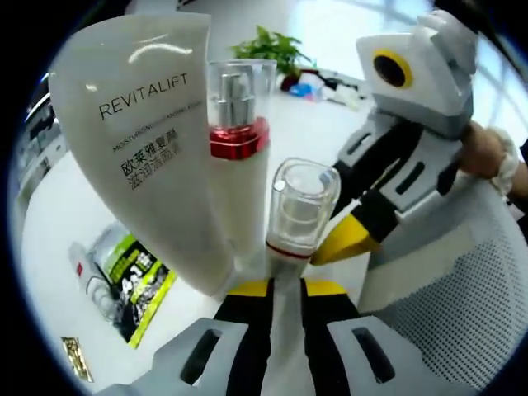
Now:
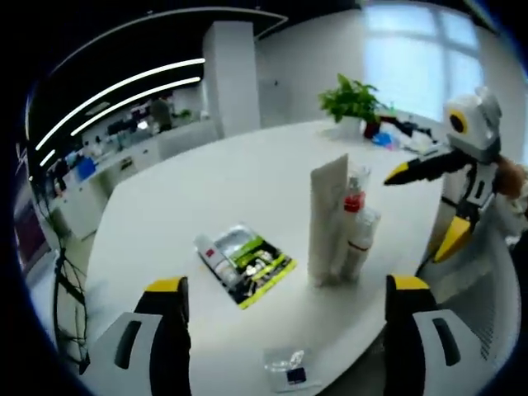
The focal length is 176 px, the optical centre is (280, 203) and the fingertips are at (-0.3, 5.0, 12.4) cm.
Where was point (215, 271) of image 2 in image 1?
[88, 295]
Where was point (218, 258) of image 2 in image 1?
[87, 276]
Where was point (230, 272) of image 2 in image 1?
[102, 295]
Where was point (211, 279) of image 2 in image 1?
[92, 307]
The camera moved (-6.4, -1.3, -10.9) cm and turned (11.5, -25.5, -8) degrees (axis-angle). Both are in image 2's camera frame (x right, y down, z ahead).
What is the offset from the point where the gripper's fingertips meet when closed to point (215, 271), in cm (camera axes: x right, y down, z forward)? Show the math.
In image 1: (88, 295)
Lens distortion: too large to triangulate
Depth by eye ≈ 24.3 cm
Right of the camera ≈ -10.0 cm
Down from the camera ≈ 10.4 cm
Offset = (right, down, depth) - fingertips = (-10.0, 10.4, 24.3) - (-0.3, 5.0, 12.4) = (-9.7, 5.4, 11.9) cm
Between the fingers? no
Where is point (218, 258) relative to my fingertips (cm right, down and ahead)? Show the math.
In image 1: (87, 276)
Lens distortion: too large to triangulate
Depth by eye ≈ 25.4 cm
Right of the camera ≈ -9.8 cm
Down from the camera ≈ 8.7 cm
Offset = (right, down, depth) - fingertips = (-9.8, 8.7, 25.4) - (-0.3, 5.0, 12.4) = (-9.5, 3.7, 13.0) cm
Between the fingers? no
